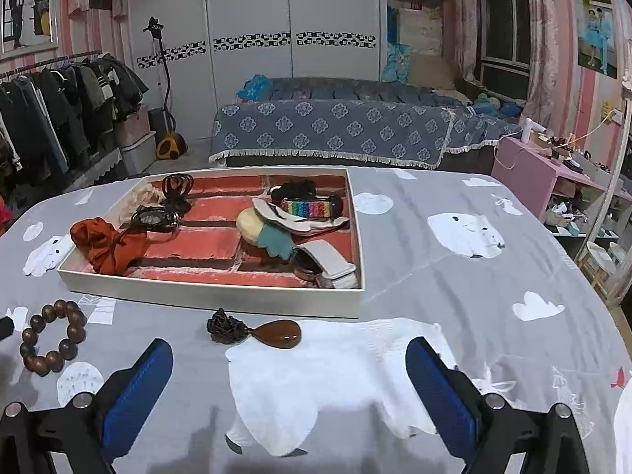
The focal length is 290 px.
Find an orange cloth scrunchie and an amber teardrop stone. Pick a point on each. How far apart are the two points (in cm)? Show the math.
Orange cloth scrunchie: at (110, 249), depth ≈ 27.6 cm
Amber teardrop stone: at (280, 333), depth ≈ 21.9 cm
Difference in the image plane ≈ 20.3 cm
Depth difference = 27.6 - 21.9 = 5.7 cm
Distance = √(difference in the image plane² + depth difference²) = √(20.3² + 5.7²) = 21.1 cm
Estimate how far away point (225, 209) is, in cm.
37.9
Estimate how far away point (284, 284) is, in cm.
26.7
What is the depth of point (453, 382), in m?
0.07
